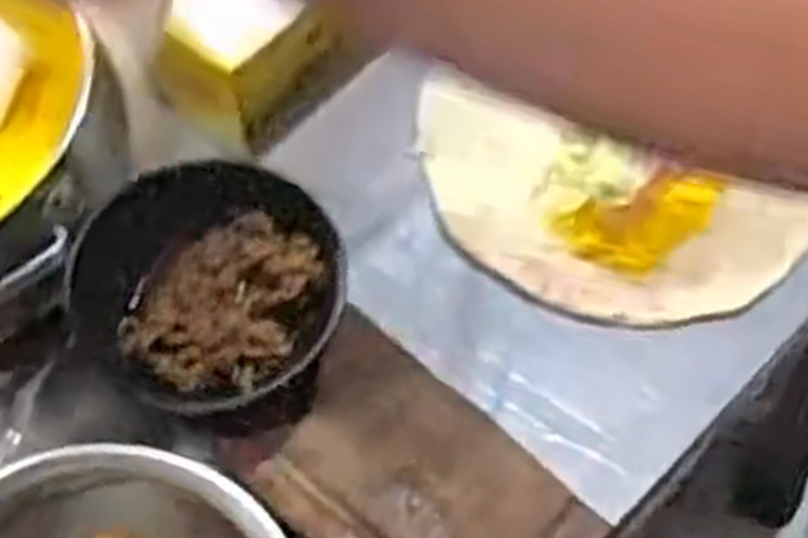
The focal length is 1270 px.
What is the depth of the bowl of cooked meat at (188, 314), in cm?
68.9
